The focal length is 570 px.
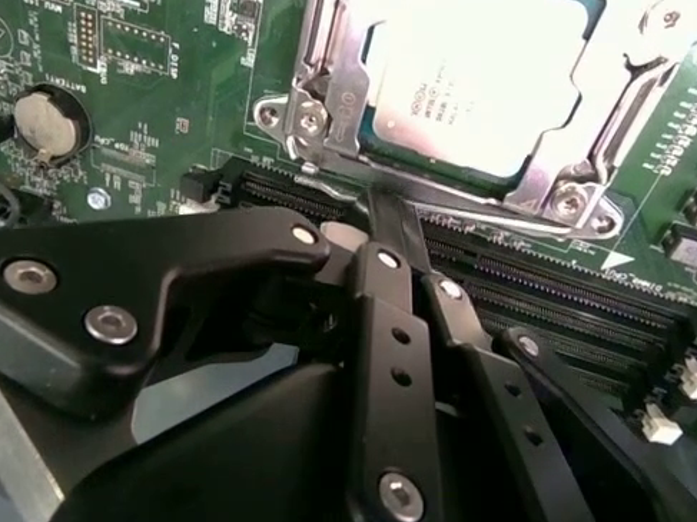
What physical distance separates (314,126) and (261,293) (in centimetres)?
5.9

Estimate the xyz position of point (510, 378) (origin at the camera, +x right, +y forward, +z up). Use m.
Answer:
(0.029, 0.101, -0.021)

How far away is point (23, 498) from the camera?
2.62 inches

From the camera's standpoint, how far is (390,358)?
0.291 feet

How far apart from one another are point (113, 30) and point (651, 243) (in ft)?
0.52

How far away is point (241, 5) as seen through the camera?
0.14 metres

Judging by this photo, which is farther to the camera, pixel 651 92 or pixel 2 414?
pixel 651 92

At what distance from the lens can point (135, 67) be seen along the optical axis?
15.7 cm

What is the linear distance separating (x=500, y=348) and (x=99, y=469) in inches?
3.31

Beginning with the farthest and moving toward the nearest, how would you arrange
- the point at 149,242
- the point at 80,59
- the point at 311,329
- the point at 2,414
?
1. the point at 80,59
2. the point at 311,329
3. the point at 149,242
4. the point at 2,414

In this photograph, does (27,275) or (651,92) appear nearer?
(27,275)

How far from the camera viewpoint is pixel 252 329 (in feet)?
0.36

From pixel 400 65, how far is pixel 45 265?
9.1 centimetres

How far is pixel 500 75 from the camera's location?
130 mm

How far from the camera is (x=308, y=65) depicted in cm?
14.0

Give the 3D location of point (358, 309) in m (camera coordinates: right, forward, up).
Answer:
(0.002, 0.100, -0.009)

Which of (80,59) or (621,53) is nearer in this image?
(621,53)

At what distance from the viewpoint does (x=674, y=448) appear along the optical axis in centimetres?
18.3

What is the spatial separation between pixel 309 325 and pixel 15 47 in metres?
0.13

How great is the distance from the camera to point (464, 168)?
149 millimetres

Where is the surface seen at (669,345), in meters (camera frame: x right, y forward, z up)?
(0.092, 0.163, -0.024)

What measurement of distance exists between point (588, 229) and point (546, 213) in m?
0.01

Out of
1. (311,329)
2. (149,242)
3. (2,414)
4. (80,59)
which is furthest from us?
(80,59)
